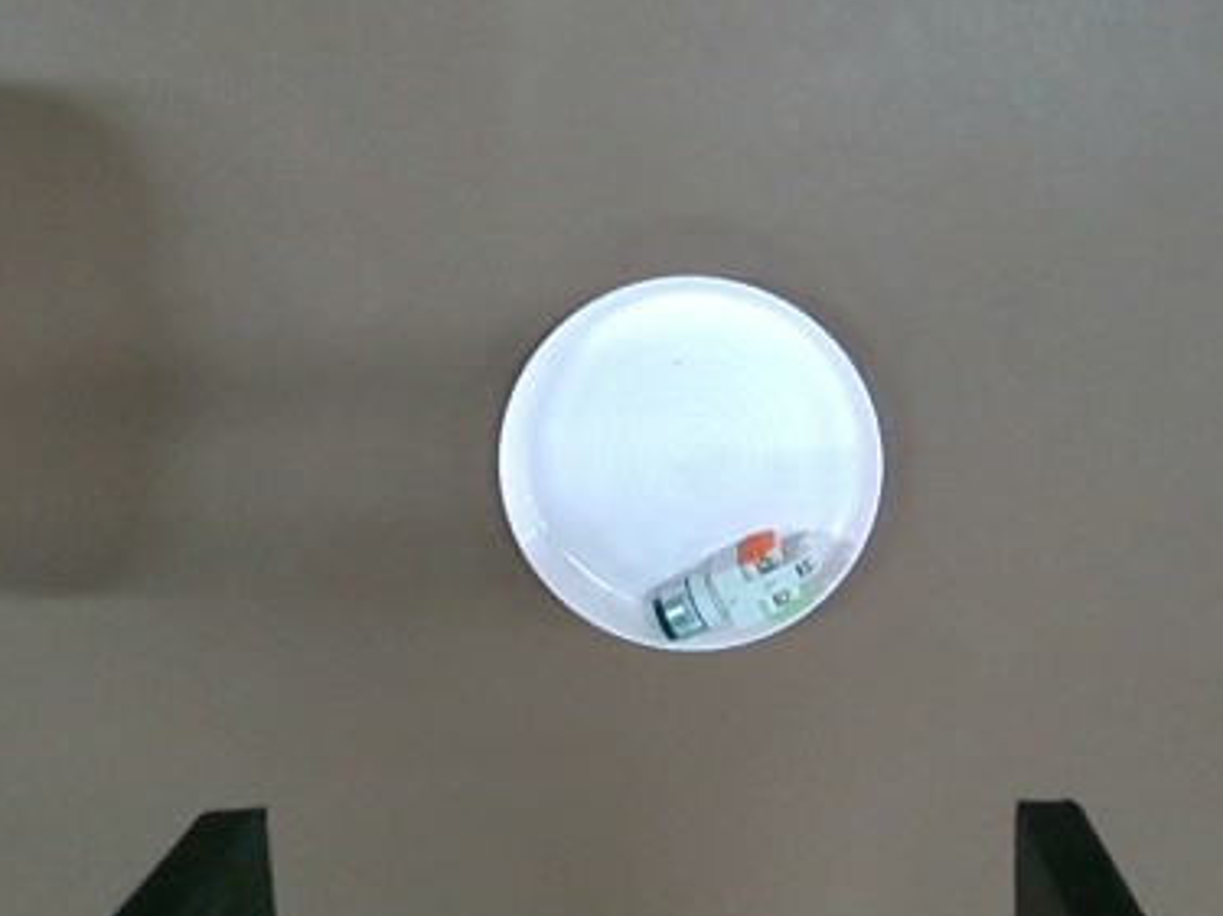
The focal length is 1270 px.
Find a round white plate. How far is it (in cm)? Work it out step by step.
Location: (689, 415)
Edge pixels: (500, 464), (882, 464)
Apparent size = 882 - 500 = 382 px
Actual size ≈ 18.5 cm
Distance from the camera = focal length * actual size / apparent size = 1270 * 18.5 / 382 = 61.5 cm
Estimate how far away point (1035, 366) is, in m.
0.618
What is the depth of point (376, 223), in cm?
61.2
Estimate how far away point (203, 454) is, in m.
0.633
